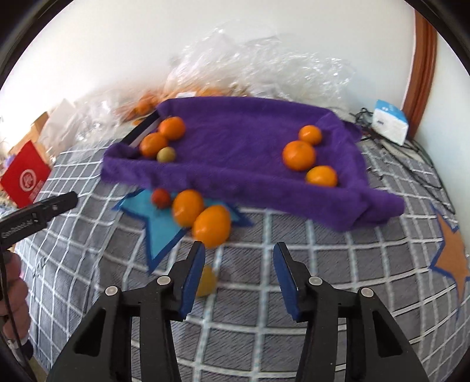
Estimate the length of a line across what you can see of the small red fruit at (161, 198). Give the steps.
Real size ≈ 2.2 cm
Edges: (161, 188), (161, 209)
Size in the image = 209 − 188 = 21 px
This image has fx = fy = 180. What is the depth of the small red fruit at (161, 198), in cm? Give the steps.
Depth = focal length × real size ÷ size in the image = 180 × 2.2 ÷ 21 = 18.9 cm
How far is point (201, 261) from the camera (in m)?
0.10
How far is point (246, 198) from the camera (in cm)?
17.9
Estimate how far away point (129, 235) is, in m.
0.17
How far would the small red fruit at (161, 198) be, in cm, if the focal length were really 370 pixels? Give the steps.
Depth = focal length × real size ÷ size in the image = 370 × 2.2 ÷ 21 = 38.8 cm
